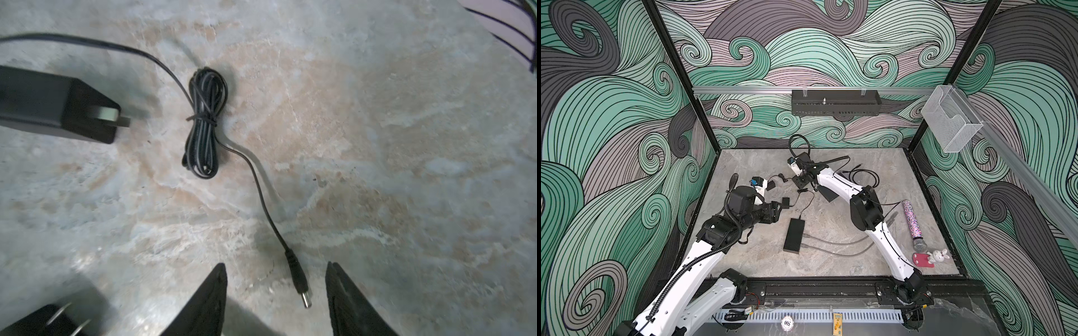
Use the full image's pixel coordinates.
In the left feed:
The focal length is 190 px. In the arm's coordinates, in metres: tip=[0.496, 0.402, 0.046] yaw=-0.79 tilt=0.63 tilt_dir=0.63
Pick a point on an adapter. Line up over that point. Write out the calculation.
Adapter: pixel (55, 104)
Going straight down, the gripper lands at: (268, 253)
Gap right in the picture ~ -0.110 m
Gap up in the picture ~ 0.078 m
Picture right, in the arm's axes = (cos(yaw), sin(yaw)) = (cos(-0.79), sin(-0.79)) = (0.704, -0.710)
Picture up, in the arm's axes = (-sin(yaw), cos(yaw)) = (0.710, 0.704)
Move = gap right * picture right + gap up * picture up = -0.110 * (0.704, -0.710) + 0.078 * (0.710, 0.704) = (-0.022, 0.133) m
Goal = tip + move = (0.496, 0.402) + (-0.022, 0.133) = (0.474, 0.535) m
Length of the move = sqrt((-0.022)**2 + 0.133**2) = 0.135 m
Lined up already (within 0.02 m)? 0.135 >= 0.02, so no
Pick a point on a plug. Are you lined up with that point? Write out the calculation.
Plug: pixel (299, 280)
Going straight down, the gripper lands at: (268, 253)
Gap right in the picture ~ 0.020 m
Gap up in the picture ~ -0.015 m
Picture right, in the arm's axes = (cos(yaw), sin(yaw)) = (cos(-0.79), sin(-0.79)) = (0.704, -0.710)
Picture up, in the arm's axes = (-sin(yaw), cos(yaw)) = (0.710, 0.704)
Move = gap right * picture right + gap up * picture up = 0.020 * (0.704, -0.710) + (-0.015) * (0.710, 0.704) = (0.003, -0.025) m
Goal = tip + move = (0.496, 0.402) + (0.003, -0.025) = (0.499, 0.377) m
Length of the move = sqrt(0.003**2 + (-0.025)**2) = 0.025 m
Lined up (within 0.02 m)? 0.025 >= 0.02, so no
